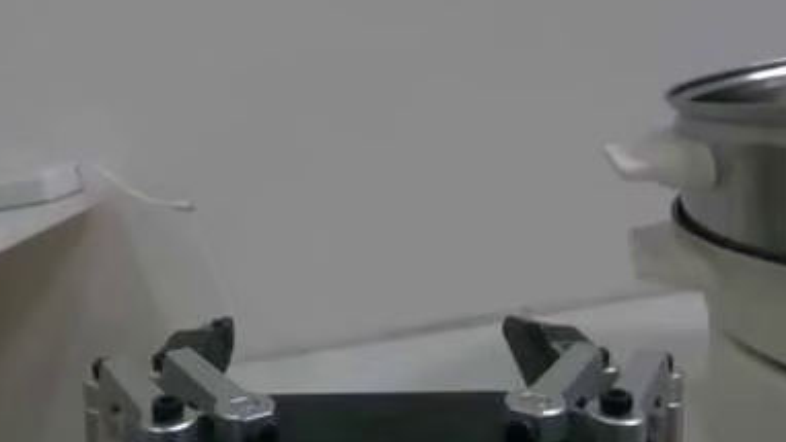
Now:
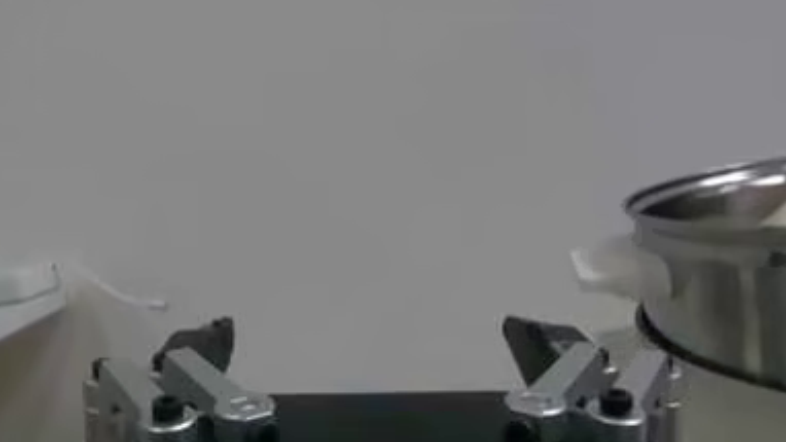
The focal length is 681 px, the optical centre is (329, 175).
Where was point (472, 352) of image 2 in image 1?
[494, 253]
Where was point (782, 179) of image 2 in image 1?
out of view
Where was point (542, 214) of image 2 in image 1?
[569, 115]
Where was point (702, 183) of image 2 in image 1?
[748, 77]
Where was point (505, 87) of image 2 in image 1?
out of view
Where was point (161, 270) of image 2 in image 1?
[184, 172]
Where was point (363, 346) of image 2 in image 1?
[386, 247]
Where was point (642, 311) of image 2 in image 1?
[679, 205]
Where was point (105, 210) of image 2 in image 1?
[126, 112]
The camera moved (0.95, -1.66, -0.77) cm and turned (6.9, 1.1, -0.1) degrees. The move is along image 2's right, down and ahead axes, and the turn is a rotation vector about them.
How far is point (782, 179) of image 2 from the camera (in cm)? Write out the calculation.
In image 1: out of view, so can't triangulate
Depth by eye ≈ 47.6 cm
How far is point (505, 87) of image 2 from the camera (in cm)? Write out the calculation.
In image 1: out of view, so can't triangulate
Depth by eye ≈ 67.0 cm
